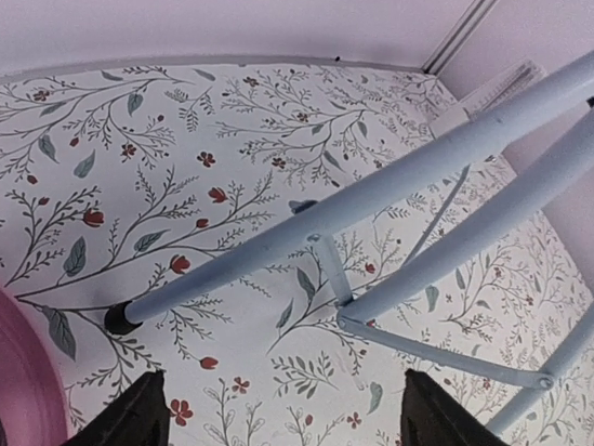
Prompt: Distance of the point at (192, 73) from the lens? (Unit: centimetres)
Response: about 37.6 centimetres

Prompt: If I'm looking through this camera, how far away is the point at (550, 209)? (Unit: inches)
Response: about 25.0 inches

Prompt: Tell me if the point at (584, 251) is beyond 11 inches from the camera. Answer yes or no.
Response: yes

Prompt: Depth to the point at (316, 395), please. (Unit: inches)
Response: about 9.9 inches

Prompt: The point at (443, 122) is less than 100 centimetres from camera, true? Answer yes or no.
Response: yes

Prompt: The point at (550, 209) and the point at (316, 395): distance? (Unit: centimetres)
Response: about 65.1 centimetres

